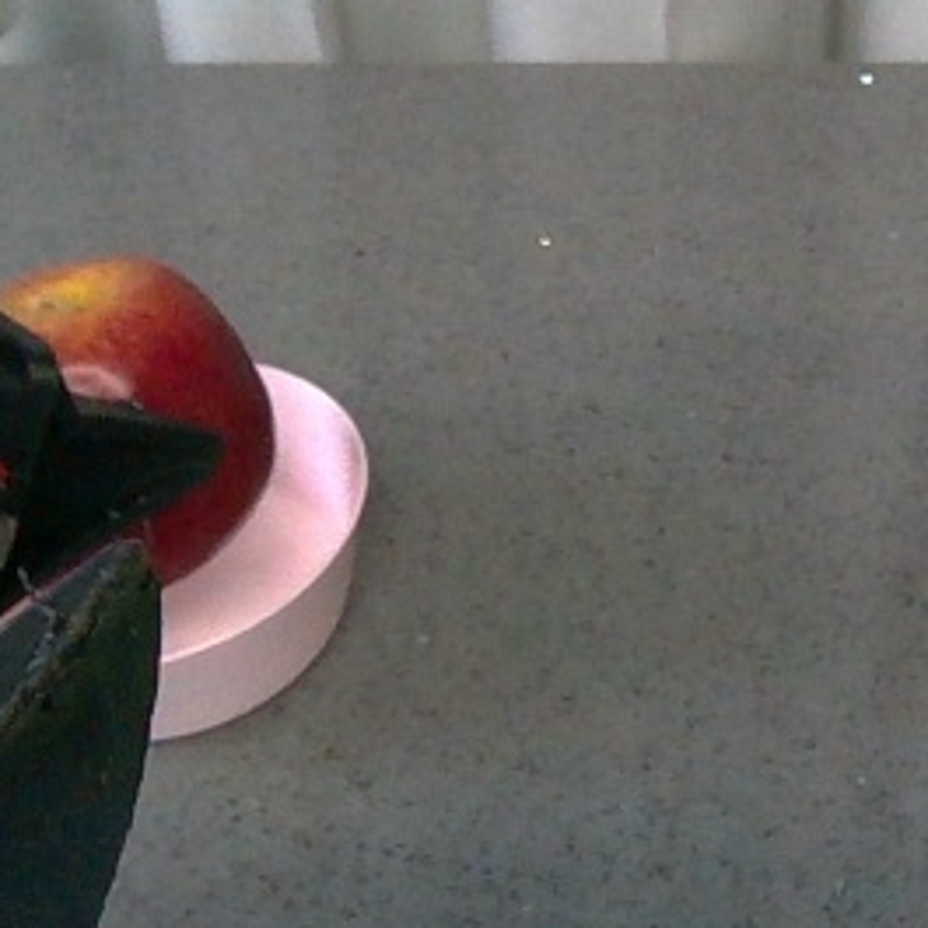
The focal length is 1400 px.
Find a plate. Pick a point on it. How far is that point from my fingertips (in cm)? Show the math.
Where the fingertips would meet: pixel (730, 582), depth ≈ 10.0 cm
Plate: pixel (257, 639), depth ≈ 35.8 cm
Forward = object depth - fingertip depth = 35.8 - 10.0 = 25.8 cm
Right of the fingertips ≈ -10.1 cm
Down from the fingertips ≈ 7.3 cm
Distance = sqrt(forward^2 + right^2 + down^2) = sqrt(25.8^2 + (-10.1)^2 + 7.3^2) = 28.7 cm
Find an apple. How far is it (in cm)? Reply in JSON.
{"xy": [134, 337], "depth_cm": 35.2}
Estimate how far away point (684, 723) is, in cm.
37.3
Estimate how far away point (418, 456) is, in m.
0.464
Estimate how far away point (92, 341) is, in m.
0.346
